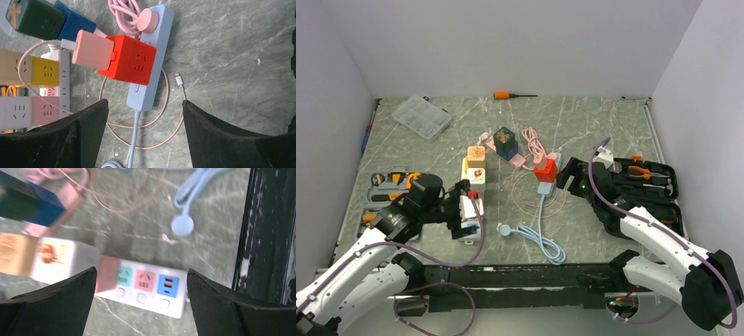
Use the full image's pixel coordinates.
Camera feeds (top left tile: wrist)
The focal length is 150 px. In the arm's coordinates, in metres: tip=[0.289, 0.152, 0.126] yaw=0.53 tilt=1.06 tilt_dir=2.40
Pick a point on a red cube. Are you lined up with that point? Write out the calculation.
Red cube: at (129, 62)
Going straight down, the gripper lands at: (180, 101)
Gap right in the picture ≈ -0.042 m
Gap up in the picture ≈ 0.050 m
Picture right, in the arm's axes = (cos(yaw), sin(yaw)) = (cos(0.53), sin(0.53)) = (0.863, 0.506)
Picture up, in the arm's axes = (-sin(yaw), cos(yaw)) = (-0.506, 0.863)
Move = gap right × picture right + gap up × picture up = -0.042 × (0.863, 0.506) + 0.050 × (-0.506, 0.863) = (-0.062, 0.022) m
Target = tip + move = (0.289, 0.152) + (-0.062, 0.022) = (0.227, 0.174) m
Distance to move = √((-0.062)² + 0.022²) = 0.066 m
Lined up (within 0.02 m)? 0.066 ≥ 0.02, so no
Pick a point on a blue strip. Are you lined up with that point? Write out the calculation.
Blue strip: at (157, 62)
Going straight down, the gripper lands at: (180, 101)
Gap right in the picture ≈ -0.027 m
Gap up in the picture ≈ 0.061 m
Picture right, in the arm's axes = (cos(yaw), sin(yaw)) = (cos(0.53), sin(0.53)) = (0.863, 0.506)
Picture up, in the arm's axes = (-sin(yaw), cos(yaw)) = (-0.506, 0.863)
Move = gap right × picture right + gap up × picture up = -0.027 × (0.863, 0.506) + 0.061 × (-0.506, 0.863) = (-0.054, 0.039) m
Target = tip + move = (0.289, 0.152) + (-0.054, 0.039) = (0.235, 0.191) m
Distance to move = √((-0.054)² + 0.039²) = 0.067 m
Lined up (within 0.02 m)? 0.067 ≥ 0.02, so no
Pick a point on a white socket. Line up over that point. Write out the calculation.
White socket: at (64, 70)
Going straight down, the gripper lands at: (180, 101)
Gap right in the picture ≈ -0.277 m
Gap up in the picture ≈ 0.074 m
Picture right, in the arm's axes = (cos(yaw), sin(yaw)) = (cos(0.53), sin(0.53)) = (0.863, 0.506)
Picture up, in the arm's axes = (-sin(yaw), cos(yaw)) = (-0.506, 0.863)
Move = gap right × picture right + gap up × picture up = -0.277 × (0.863, 0.506) + 0.074 × (-0.506, 0.863) = (-0.276, -0.076) m
Target = tip + move = (0.289, 0.152) + (-0.276, -0.076) = (0.013, 0.076) m
Distance to move = √((-0.276)² + (-0.076)²) = 0.286 m
Lined up before the move (within 0.02 m)? 0.286 ≥ 0.02, so no
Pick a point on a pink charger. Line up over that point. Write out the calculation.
Pink charger: at (92, 49)
Going straight down, the gripper lands at: (180, 101)
Gap right in the picture ≈ -0.072 m
Gap up in the picture ≈ 0.064 m
Picture right, in the arm's axes = (cos(yaw), sin(yaw)) = (cos(0.53), sin(0.53)) = (0.863, 0.506)
Picture up, in the arm's axes = (-sin(yaw), cos(yaw)) = (-0.506, 0.863)
Move = gap right × picture right + gap up × picture up = -0.072 × (0.863, 0.506) + 0.064 × (-0.506, 0.863) = (-0.095, 0.019) m
Target = tip + move = (0.289, 0.152) + (-0.095, 0.019) = (0.194, 0.171) m
Distance to move = √((-0.095)² + 0.019²) = 0.097 m
Lined up before the move (within 0.02 m)? 0.097 ≥ 0.02, so no
